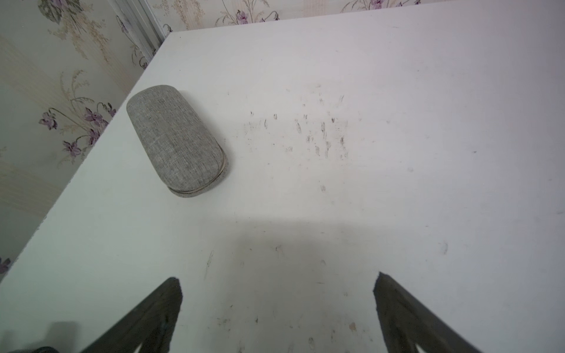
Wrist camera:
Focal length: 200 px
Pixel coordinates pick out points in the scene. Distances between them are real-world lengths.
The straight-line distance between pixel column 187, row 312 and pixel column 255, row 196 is ten centimetres.
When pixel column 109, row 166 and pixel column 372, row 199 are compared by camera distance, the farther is pixel column 109, row 166.
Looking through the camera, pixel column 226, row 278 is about sixteen centimetres away.
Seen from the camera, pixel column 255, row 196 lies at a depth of eighteen centimetres.
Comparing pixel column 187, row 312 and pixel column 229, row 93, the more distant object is pixel column 229, row 93.
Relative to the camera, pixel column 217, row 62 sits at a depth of thirty-two centimetres.
